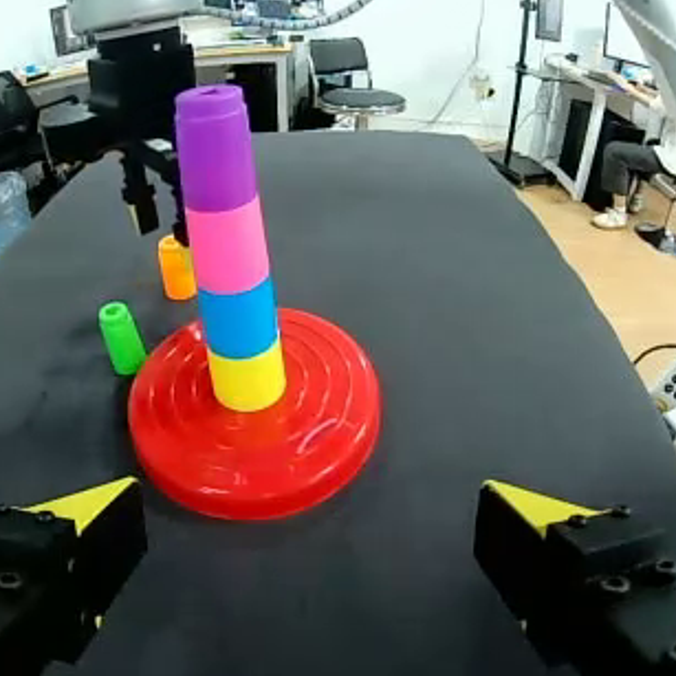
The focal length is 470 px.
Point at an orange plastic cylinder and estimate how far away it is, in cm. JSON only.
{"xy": [177, 263], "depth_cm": 39.8}
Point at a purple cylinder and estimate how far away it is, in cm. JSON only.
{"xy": [214, 166], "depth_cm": 19.4}
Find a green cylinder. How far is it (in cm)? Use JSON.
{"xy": [117, 324], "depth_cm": 31.7}
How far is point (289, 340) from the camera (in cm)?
33.7
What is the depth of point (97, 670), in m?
0.171
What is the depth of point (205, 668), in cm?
18.0
